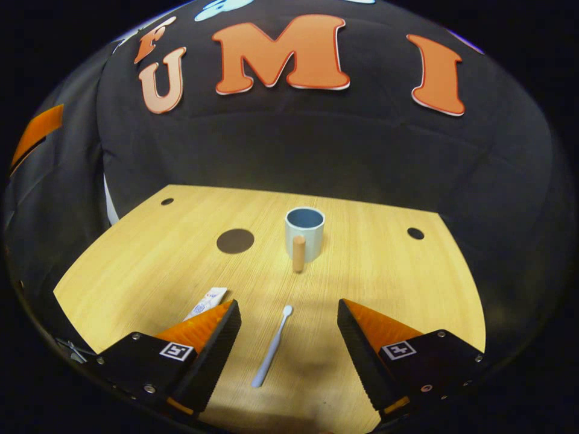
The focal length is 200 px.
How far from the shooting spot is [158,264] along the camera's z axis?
34.5 cm

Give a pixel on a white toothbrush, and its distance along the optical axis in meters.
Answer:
[272,346], 0.215 meters

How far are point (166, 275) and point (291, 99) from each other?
54.8 cm

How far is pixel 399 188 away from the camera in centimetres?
51.3

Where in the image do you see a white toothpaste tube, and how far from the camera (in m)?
(206, 302), 0.256 m

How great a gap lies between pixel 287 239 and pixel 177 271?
240 mm

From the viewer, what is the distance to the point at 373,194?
1.825 ft

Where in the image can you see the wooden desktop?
(393,277)

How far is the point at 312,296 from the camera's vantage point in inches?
11.81

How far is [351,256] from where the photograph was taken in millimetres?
387

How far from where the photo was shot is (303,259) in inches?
12.89

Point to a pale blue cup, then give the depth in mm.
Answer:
(304,232), 328 mm

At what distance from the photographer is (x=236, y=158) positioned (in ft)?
1.937

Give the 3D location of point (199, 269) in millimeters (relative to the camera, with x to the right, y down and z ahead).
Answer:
(-181, 118, 346)

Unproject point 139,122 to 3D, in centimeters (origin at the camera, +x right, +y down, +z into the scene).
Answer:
(-63.0, -46.2, 53.6)

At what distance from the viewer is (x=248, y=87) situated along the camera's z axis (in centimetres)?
40.5

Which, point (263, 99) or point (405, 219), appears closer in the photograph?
point (263, 99)

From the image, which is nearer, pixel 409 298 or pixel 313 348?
pixel 313 348

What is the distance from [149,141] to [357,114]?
790 millimetres

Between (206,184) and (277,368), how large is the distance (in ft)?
2.335

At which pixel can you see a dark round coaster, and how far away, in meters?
[235, 240], 0.431 meters

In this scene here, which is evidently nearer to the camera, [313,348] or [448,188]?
[313,348]
